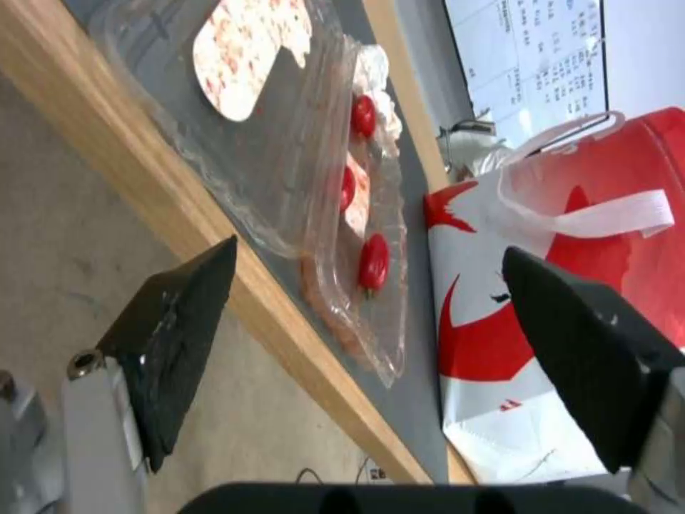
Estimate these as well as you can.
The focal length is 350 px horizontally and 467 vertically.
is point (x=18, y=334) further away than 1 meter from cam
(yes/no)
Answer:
No.
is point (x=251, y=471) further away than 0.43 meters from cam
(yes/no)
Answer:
Yes.
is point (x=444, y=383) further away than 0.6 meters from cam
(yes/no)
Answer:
No.
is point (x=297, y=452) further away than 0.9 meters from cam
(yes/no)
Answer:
Yes.
